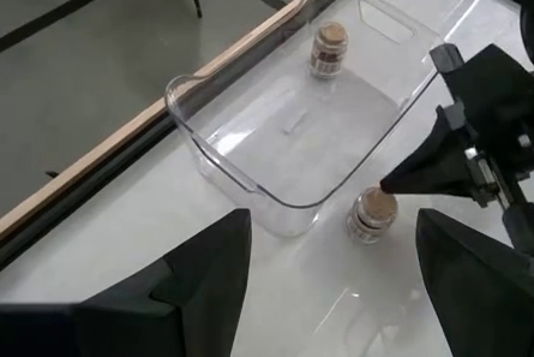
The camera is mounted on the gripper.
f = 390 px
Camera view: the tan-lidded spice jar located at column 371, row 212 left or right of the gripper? Right.
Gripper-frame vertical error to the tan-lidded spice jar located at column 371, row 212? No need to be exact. Down: 11 cm.
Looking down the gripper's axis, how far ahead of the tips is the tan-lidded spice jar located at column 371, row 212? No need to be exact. 23 cm.
